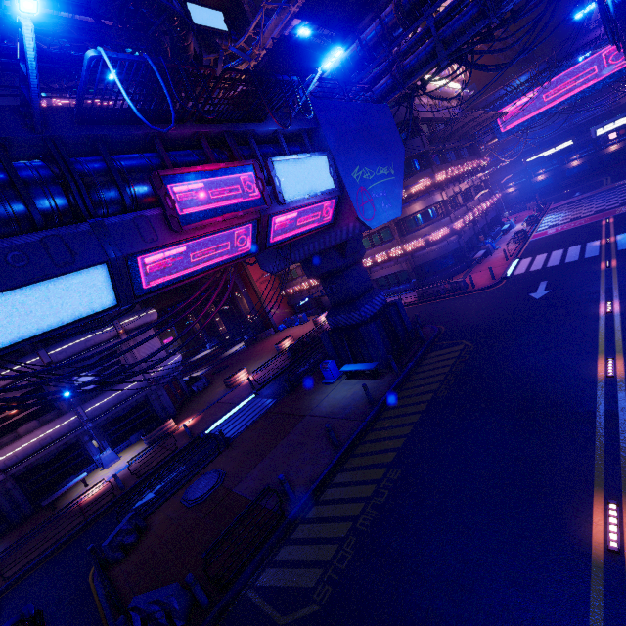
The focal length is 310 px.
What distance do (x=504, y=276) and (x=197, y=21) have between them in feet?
181

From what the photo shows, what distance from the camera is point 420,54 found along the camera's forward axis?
1761cm

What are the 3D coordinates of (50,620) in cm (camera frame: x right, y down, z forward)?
(-920, 1078, 1097)

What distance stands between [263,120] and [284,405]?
48.3 feet

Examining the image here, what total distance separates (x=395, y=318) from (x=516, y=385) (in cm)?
825

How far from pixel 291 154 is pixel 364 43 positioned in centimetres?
1245

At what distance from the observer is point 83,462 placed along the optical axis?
22.8 m

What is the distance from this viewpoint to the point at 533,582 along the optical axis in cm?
621

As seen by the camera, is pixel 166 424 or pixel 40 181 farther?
pixel 166 424

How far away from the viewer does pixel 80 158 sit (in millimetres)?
7879

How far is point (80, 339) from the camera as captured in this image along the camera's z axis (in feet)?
75.1

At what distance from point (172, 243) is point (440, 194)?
27.3 metres

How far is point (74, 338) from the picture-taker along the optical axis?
2270cm

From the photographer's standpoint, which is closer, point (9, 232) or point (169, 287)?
point (9, 232)

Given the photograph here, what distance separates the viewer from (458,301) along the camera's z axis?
23.4 m

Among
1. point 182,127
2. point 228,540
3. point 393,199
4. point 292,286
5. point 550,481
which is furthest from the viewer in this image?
point 292,286

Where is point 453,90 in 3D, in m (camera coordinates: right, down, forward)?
(15.13, -23.99, 33.75)

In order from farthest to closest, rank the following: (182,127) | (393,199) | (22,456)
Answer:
(22,456), (393,199), (182,127)

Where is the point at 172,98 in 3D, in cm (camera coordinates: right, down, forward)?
(-361, -553, 805)

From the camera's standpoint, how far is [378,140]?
54.8 feet

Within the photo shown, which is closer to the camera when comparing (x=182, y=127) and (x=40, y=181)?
(x=40, y=181)

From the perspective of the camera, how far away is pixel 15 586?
13844mm

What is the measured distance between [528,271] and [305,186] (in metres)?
19.4
